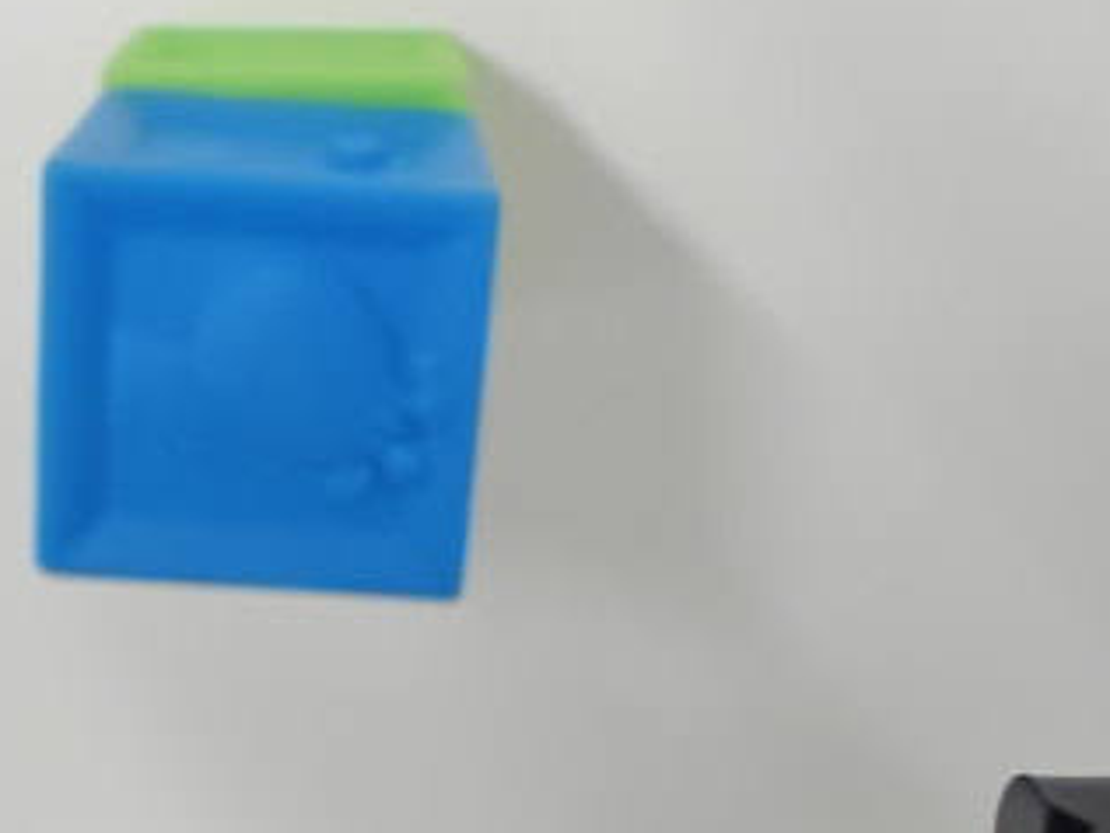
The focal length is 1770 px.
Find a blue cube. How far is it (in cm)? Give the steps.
Pixel: (264, 271)
Edges: (44, 327), (484, 355)
Size in the image = √((484 − 44)² + (355 − 327)²) = 441 px
True size ≈ 5.3 cm
Depth = focal length × true size / size in the image = 1770 × 5.3 / 441 = 21.3 cm
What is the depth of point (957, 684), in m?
0.337
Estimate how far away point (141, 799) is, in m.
0.344
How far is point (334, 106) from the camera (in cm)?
25.0
